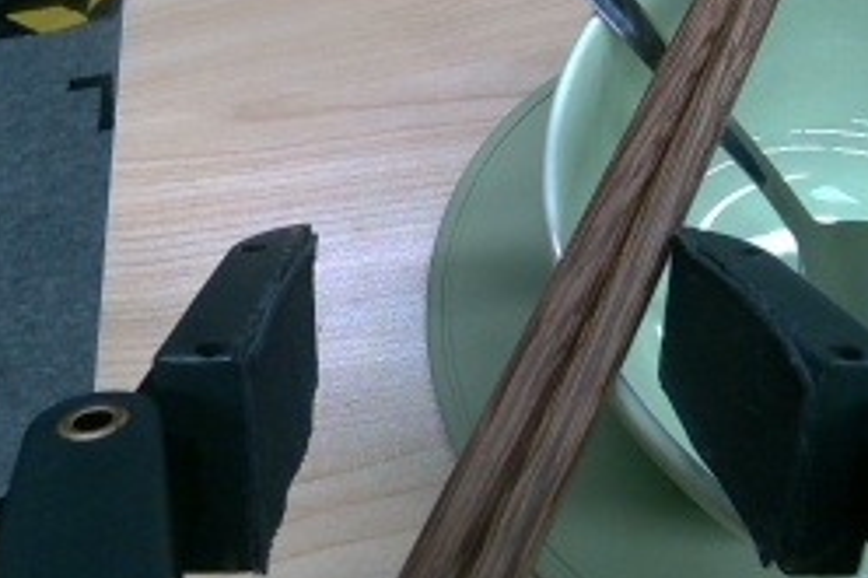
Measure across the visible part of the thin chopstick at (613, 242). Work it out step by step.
Actual size ≈ 1.1 cm
Opposite edges: (578, 225), (662, 267)
Apparent size = √((662 - 578)² + (267 - 225)²) = 94 px
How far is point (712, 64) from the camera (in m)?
0.097
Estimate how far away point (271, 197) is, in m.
0.203
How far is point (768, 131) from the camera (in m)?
0.164
